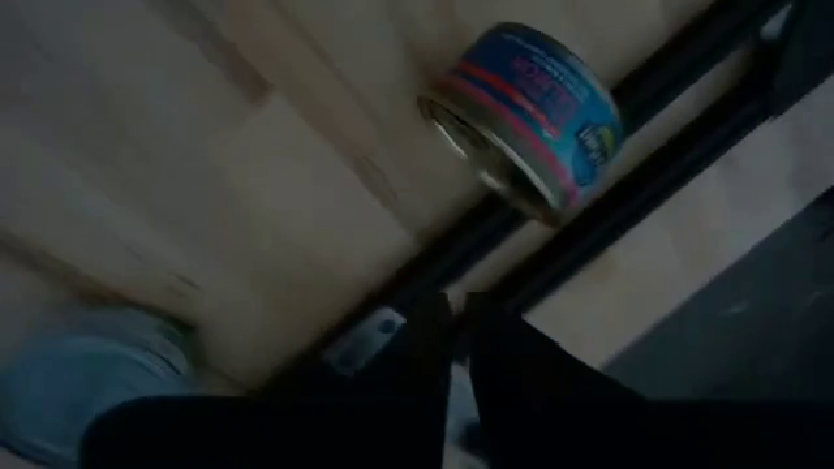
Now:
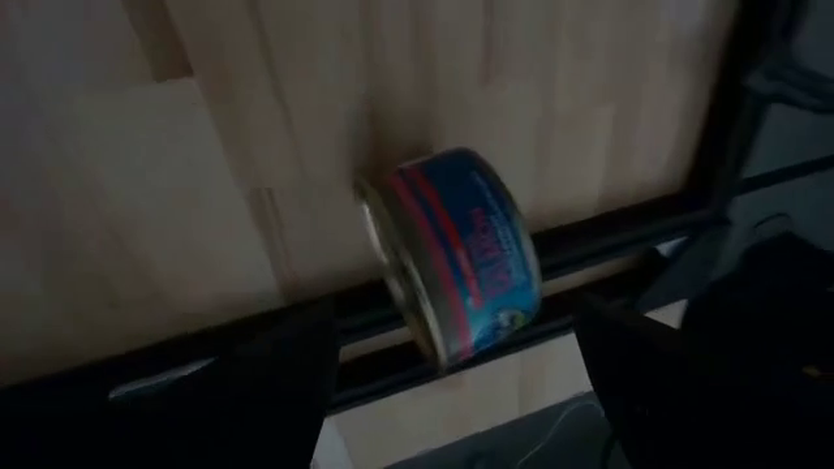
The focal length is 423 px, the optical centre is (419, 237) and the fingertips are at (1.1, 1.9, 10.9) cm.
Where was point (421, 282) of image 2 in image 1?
[500, 140]
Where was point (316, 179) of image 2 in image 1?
[393, 125]
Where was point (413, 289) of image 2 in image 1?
[500, 152]
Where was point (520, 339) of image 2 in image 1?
[652, 193]
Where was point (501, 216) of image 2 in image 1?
[544, 55]
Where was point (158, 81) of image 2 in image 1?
[252, 103]
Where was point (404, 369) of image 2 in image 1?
[546, 268]
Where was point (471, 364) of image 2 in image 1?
[612, 239]
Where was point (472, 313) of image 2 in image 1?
[554, 144]
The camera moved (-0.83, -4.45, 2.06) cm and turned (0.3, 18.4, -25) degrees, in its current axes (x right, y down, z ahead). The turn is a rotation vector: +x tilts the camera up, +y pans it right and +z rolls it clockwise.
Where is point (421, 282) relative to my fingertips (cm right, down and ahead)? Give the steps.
Same point in image 1: (500, 140)
Lens distortion: small
With the camera's turn undone = (500, 140) rotated by (-0.3, -18.4, 25) degrees = (399, 158)
Parallax in y = 158 − 282 = -124 px
Pixels from centre = 158 − 237 = -79 px
Depth = (focal length × move down − pixels from centre × move ahead) / parallax = (423 × (-4.45) − (-79) × 2.06) / (-124) = (-1882.35 − (-162.74)) / (-124) = -1719.61 / (-124) = 13.9 cm
Right of the camera = (x − centre x) × depth / focal length = (421 − 419) × 13.9 / 423 = 0.1 cm
Down from the camera = (y − centre y) × depth / focal length = (282 − 237) × 13.9 / 423 = 1.5 cm
Offset = (right, down, depth) − fingertips = (0.1, 1.5, 13.9) − (1.1, 1.9, 10.9) = (-1.0, -0.4, 3.0) cm
Between the fingers? no
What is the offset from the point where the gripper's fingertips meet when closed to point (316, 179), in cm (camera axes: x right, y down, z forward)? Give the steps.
Same point in image 1: (393, 125)
Lens distortion: small
With the camera's turn undone = (393, 125) rotated by (-0.3, -18.4, 25) degrees = (308, 91)
Parallax in y = 91 − 179 = -88 px
Pixels from centre = 91 − 237 = -146 px
Depth = (focal length × move down − pixels from centre × move ahead) / parallax = (423 × (-4.45) − (-146) × 2.06) / (-88) = (-1882.35 − (-300.76)) / (-88) = -1581.59 / (-88) = 18.0 cm
Right of the camera = (x − centre x) × depth / focal length = (316 − 419) × 18.0 / 423 = -4.4 cm
Down from the camera = (y − centre y) × depth / focal length = (179 − 237) × 18.0 / 423 = -2.5 cm
Offset = (right, down, depth) − fingertips = (-4.4, -2.5, 18.0) − (1.1, 1.9, 10.9) = (-5.5, -4.4, 7.1) cm
Between the fingers? no
